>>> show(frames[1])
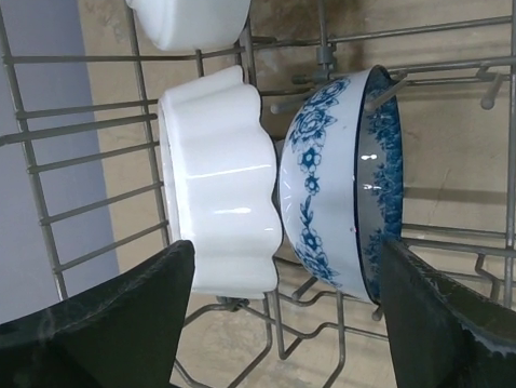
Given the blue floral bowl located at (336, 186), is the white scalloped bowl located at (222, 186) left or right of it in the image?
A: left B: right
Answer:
A
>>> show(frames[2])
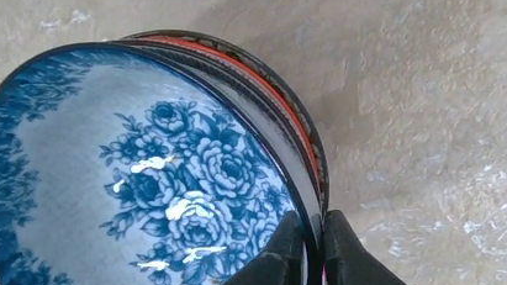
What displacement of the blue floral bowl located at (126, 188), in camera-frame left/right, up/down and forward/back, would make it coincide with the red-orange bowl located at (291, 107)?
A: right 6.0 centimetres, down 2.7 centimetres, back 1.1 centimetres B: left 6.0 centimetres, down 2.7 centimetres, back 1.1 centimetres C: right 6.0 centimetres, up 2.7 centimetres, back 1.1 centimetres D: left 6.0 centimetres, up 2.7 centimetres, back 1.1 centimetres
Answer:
C
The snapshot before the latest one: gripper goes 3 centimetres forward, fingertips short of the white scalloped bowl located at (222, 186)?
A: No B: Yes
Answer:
B
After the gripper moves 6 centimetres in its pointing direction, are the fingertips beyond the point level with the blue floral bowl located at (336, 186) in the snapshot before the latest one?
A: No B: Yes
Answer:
B
